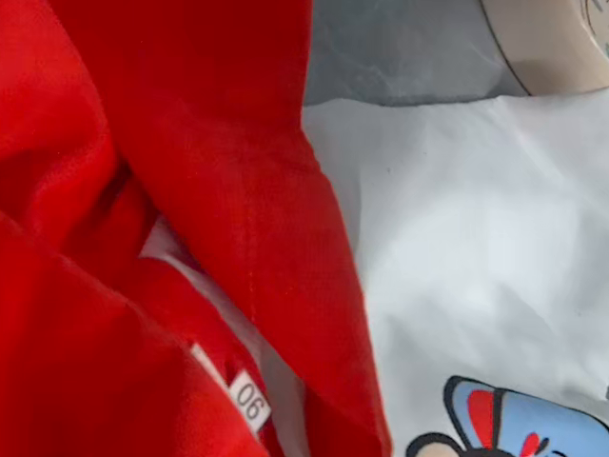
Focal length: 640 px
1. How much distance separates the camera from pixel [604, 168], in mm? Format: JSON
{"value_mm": 291}
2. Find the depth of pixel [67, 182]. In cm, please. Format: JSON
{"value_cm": 13.4}
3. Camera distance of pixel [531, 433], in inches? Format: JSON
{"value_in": 8.0}
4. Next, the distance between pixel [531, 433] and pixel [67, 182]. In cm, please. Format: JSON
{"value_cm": 15.7}
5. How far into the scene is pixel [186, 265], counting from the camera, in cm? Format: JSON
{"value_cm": 14.8}
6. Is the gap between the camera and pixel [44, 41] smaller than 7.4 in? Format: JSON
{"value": true}
